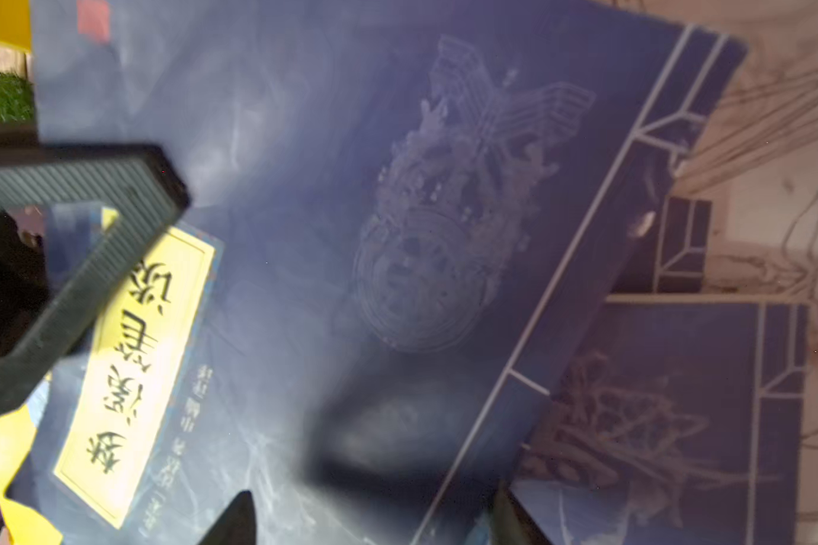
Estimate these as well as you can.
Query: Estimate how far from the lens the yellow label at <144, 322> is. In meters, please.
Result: around 0.116m
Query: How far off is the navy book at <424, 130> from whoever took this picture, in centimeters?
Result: around 8.5cm
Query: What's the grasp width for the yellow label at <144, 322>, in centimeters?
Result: around 2.8cm
